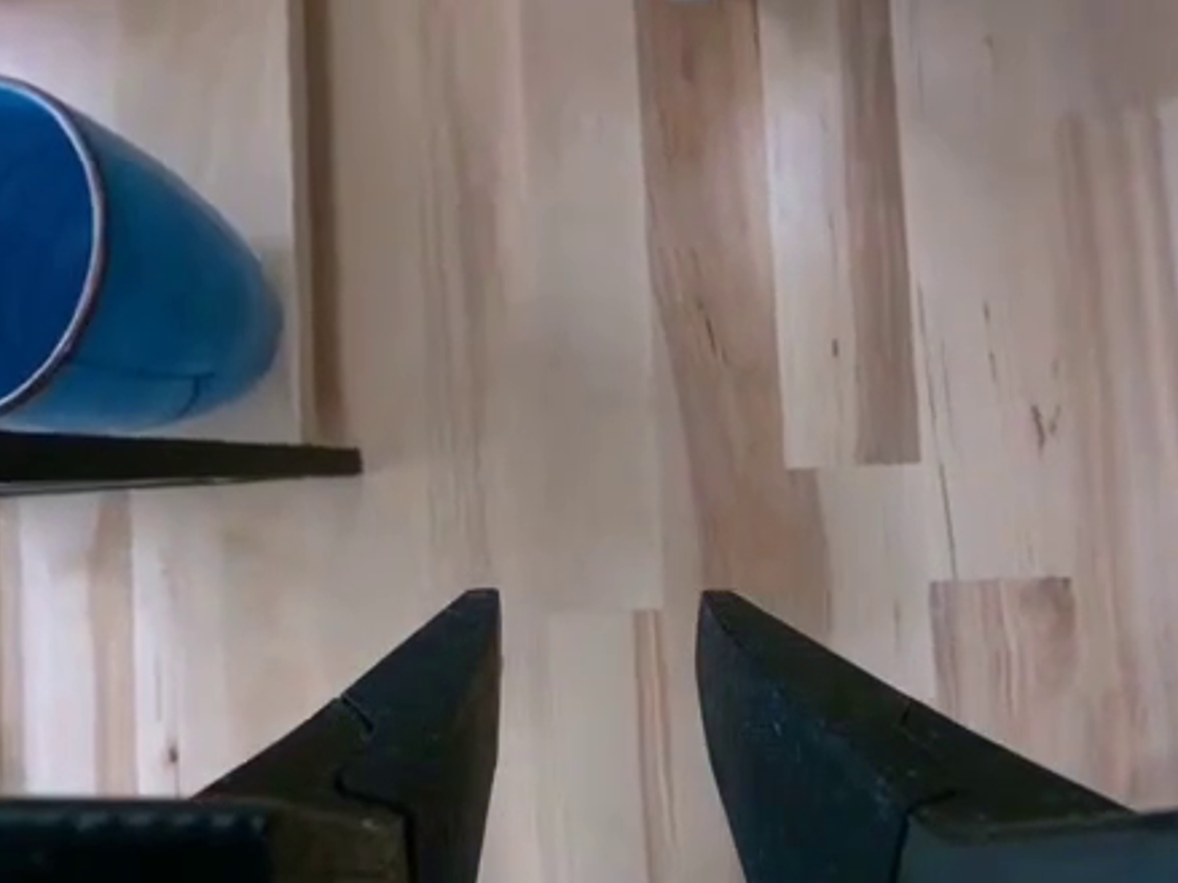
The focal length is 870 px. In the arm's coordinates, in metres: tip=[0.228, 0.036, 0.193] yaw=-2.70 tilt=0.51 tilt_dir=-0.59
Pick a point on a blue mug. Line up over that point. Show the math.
Blue mug: at (20, 258)
Spot straight below the gripper: (722, 578)
Error right in the image ≈ -0.199 m
Error up in the image ≈ 0.099 m
Image right, in the arm's axes = (cos(yaw), sin(yaw)) = (cos(-2.70), sin(-2.70)) = (-0.904, -0.427)
Image up, in the arm's axes = (-sin(yaw), cos(yaw)) = (0.427, -0.904)
Move = error right * image right + error up * image up = -0.199 * (-0.904, -0.427) + 0.099 * (0.427, -0.904) = (0.222, -0.005) m
Goal = tip + move = (0.228, 0.036) + (0.222, -0.005) = (0.450, 0.031) m
Length of the move = sqrt(0.222^2 + (-0.005)^2) = 0.222 m
Lined up already (within 0.02 m)? 0.222 >= 0.02, so no
